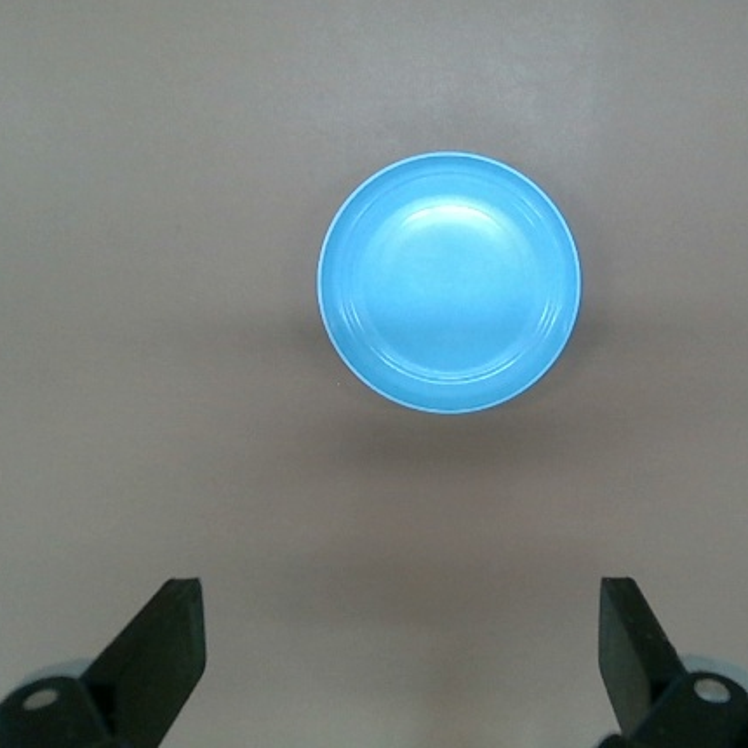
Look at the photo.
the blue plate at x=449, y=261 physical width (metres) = 0.20
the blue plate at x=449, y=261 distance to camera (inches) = 21
